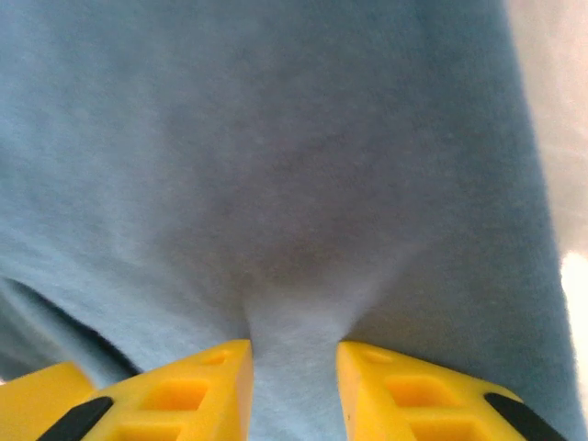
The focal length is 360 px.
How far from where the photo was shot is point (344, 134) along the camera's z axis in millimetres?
65

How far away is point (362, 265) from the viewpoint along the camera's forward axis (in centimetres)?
7.7

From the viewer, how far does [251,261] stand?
0.282ft

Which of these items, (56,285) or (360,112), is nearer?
(360,112)

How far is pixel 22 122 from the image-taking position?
0.090 meters

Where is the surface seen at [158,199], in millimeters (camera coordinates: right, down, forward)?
(-32, -5, 87)

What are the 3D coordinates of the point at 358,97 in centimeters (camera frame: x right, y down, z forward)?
(1.2, -2.1, 6.1)

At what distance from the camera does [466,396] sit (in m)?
0.062

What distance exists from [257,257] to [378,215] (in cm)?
3.0

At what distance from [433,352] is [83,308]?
10.9cm

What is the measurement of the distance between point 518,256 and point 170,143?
7.4 centimetres

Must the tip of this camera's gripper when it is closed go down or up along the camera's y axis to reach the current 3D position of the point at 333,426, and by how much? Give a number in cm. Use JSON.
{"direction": "down", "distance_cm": 2.6}

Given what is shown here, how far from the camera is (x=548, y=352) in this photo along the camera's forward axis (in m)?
0.072

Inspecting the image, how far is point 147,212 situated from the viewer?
3.54 inches

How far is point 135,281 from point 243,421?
0.050 meters

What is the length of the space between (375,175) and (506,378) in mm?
54

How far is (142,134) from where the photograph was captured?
3.20 inches

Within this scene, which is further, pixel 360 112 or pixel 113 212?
pixel 113 212

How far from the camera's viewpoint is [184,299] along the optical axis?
0.101m

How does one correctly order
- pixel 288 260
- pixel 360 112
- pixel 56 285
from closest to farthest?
pixel 360 112, pixel 288 260, pixel 56 285

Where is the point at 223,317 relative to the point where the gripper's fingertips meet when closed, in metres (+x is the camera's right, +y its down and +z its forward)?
(-0.020, -0.009, 0.006)

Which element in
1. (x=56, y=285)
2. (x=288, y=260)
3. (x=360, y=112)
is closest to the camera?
(x=360, y=112)

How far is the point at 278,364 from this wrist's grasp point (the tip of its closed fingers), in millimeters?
12

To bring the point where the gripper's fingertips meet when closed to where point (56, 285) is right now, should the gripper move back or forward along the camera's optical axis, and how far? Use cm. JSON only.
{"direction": "forward", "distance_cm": 2.5}

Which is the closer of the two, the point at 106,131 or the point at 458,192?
the point at 458,192

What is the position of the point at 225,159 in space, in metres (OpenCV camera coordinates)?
(-0.014, -0.013, 0.076)
